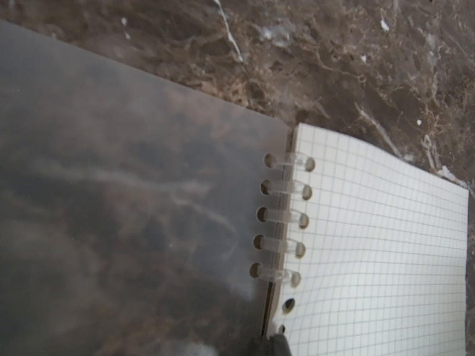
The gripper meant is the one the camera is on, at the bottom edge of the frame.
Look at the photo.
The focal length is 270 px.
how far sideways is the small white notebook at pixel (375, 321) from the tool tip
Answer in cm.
Approximately 5.1 centimetres right.
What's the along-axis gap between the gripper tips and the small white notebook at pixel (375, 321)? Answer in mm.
27 millimetres or so.
